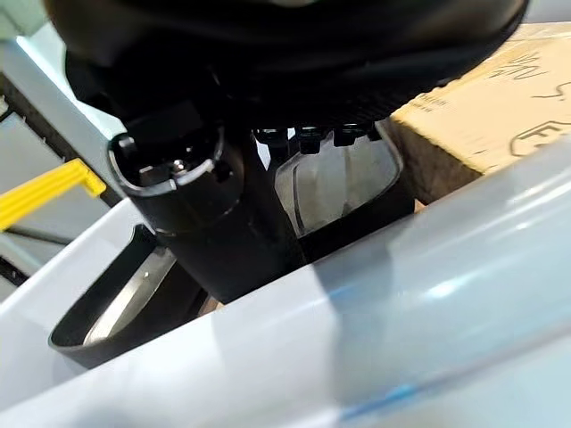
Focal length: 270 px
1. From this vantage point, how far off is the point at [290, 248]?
I'd say 79 mm.
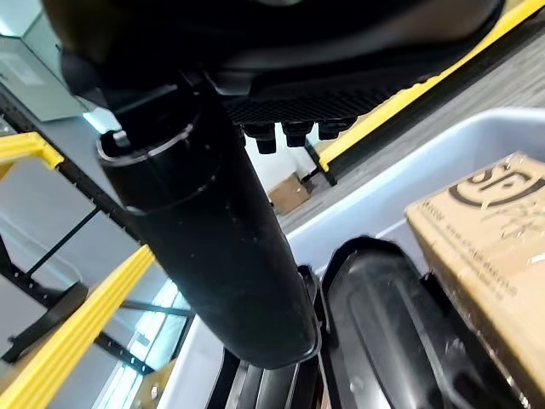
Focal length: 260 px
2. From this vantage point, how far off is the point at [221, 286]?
I'd say 65 mm.
